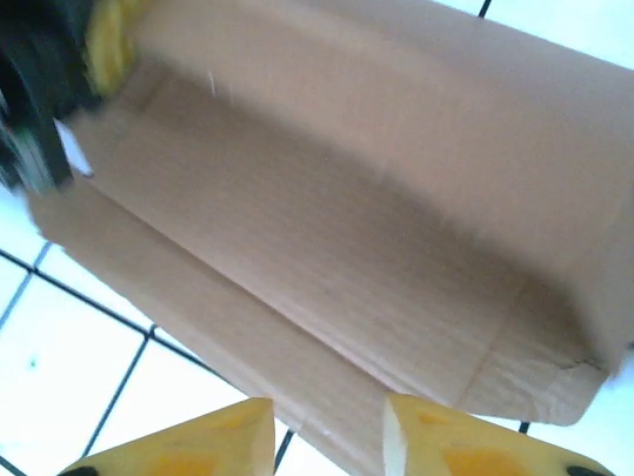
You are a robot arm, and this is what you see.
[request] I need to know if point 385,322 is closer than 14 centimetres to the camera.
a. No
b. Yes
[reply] a
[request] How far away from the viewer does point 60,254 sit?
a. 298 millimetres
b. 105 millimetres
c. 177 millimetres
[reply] a
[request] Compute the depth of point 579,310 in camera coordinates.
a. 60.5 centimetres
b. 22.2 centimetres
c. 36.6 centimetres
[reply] b
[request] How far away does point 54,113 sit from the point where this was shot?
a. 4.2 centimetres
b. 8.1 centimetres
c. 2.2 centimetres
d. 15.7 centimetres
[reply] d
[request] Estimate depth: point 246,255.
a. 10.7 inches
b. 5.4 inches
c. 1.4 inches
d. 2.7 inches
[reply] a
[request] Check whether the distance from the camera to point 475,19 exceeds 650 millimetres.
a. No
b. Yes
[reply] a
